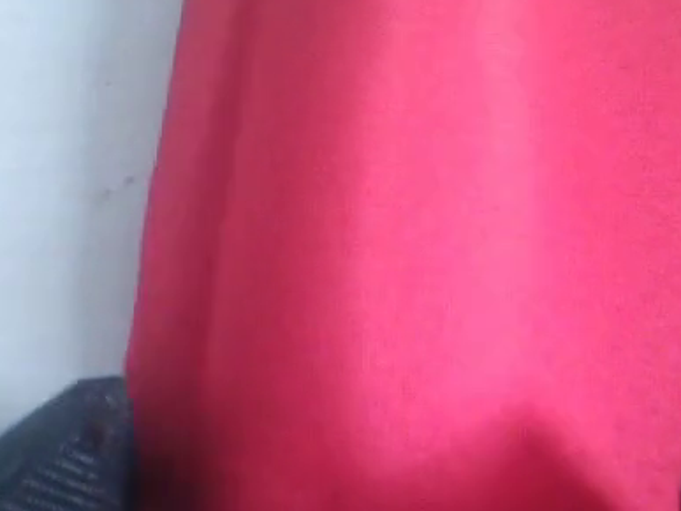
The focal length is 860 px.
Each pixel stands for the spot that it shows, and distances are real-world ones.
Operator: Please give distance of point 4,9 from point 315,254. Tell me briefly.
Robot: Somewhere around 74 millimetres.
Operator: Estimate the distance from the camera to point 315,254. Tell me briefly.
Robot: It's roughly 114 millimetres from the lens.
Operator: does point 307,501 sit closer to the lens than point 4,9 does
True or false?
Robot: True.
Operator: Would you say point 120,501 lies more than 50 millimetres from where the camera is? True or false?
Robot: True.
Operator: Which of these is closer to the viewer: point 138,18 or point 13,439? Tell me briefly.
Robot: Point 13,439 is the nearer one.
